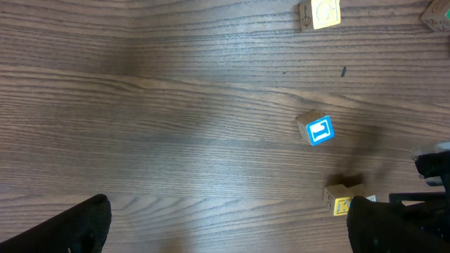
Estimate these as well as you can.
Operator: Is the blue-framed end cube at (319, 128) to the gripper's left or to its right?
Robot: That's right.
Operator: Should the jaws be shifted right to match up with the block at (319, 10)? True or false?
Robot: True
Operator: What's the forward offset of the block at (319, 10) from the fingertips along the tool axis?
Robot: Roughly 19.1 cm.
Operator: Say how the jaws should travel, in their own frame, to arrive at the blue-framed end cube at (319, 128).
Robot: The gripper should go 11.3 cm right, 5.1 cm down and 17.5 cm forward.
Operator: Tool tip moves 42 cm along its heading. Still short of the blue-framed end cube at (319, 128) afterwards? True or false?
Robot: False
